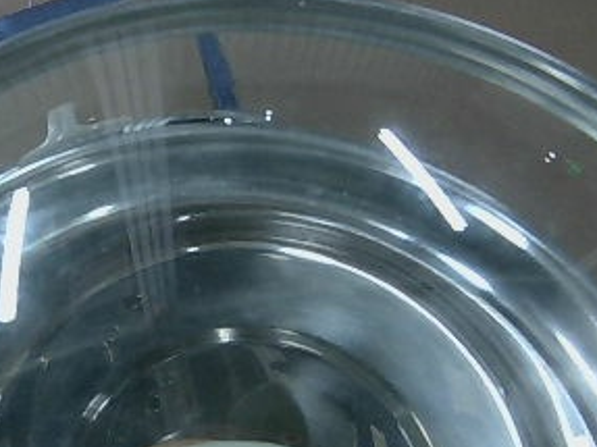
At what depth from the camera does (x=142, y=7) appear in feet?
0.72

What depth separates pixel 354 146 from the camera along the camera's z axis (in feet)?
0.78

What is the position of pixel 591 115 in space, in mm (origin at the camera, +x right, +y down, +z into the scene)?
(62, -23, 219)

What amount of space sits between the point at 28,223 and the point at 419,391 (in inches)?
4.82

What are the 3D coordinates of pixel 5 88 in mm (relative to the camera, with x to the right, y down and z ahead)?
(-68, -32, 220)

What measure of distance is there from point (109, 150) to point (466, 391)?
0.395 feet

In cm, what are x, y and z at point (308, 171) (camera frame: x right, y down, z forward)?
(0.2, -1.3, 24.5)

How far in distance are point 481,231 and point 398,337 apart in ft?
0.16

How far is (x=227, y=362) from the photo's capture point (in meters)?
0.28

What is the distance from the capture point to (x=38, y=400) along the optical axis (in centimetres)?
25.8

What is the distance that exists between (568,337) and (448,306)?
0.03 m

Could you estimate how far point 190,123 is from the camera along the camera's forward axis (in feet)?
0.77

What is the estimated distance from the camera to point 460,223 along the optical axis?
0.24 m

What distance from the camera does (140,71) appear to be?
0.23m

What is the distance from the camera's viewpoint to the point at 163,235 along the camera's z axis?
255 millimetres

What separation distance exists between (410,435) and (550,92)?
0.12 meters

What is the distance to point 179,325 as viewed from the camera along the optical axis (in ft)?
0.89

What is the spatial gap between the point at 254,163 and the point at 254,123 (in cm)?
1.1
